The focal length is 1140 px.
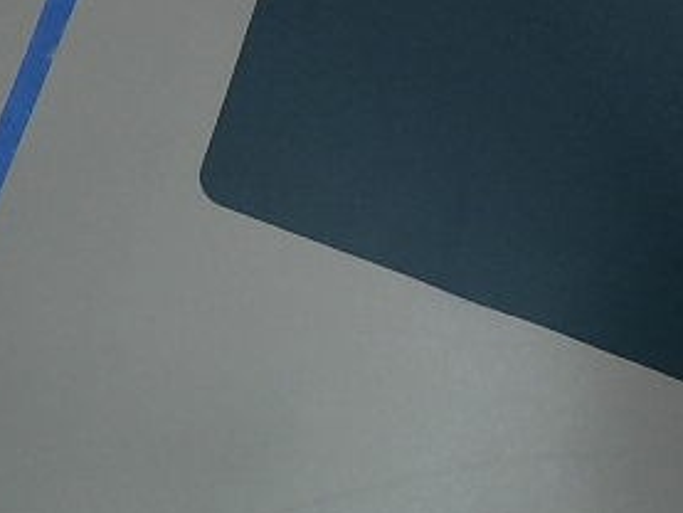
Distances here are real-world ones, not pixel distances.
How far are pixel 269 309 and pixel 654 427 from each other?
0.503 ft

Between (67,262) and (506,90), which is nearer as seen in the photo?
(506,90)

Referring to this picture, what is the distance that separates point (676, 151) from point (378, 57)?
11.2cm

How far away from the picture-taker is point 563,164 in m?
0.403

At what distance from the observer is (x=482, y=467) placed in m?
0.449

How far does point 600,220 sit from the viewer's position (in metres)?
0.408

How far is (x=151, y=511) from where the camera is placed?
1.563ft

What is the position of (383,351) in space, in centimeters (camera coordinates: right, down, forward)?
(1.6, 3.6, 43.8)

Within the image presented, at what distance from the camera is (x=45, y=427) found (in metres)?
0.470

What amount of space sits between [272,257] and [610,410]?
0.141 metres

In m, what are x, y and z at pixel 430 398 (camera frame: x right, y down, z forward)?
(0.034, 0.054, 0.442)

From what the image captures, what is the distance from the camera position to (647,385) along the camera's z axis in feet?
1.403

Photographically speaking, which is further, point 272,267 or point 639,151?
point 272,267

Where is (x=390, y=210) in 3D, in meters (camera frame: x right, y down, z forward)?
(0.018, -0.017, 0.419)

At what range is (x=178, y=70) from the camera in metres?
0.413

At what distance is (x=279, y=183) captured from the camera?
0.422 m

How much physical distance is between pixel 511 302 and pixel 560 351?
0.027m

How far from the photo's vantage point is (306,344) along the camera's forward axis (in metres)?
0.442

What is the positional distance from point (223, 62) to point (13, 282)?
0.121 metres

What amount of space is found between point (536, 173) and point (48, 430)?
0.219 metres

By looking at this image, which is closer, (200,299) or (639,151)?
(639,151)
